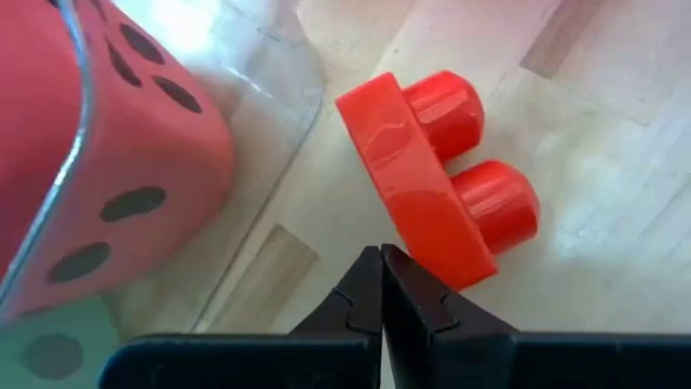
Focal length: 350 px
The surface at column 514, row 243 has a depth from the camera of 10.0cm.
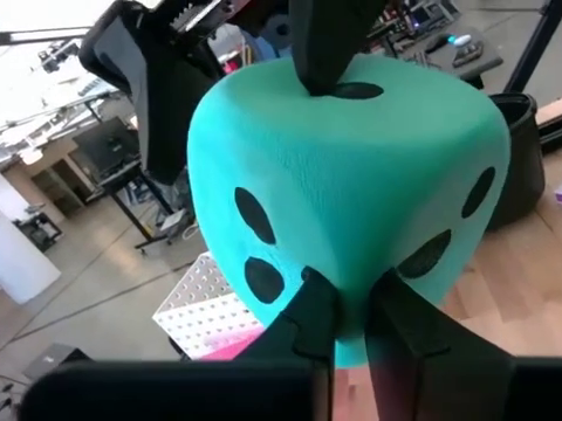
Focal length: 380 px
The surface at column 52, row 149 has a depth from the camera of 530.8cm.
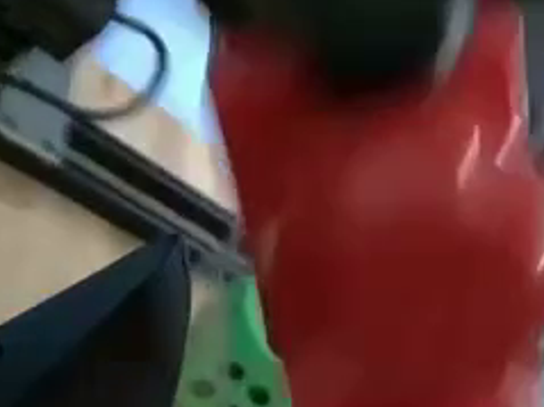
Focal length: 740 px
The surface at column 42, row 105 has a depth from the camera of 57.1cm.
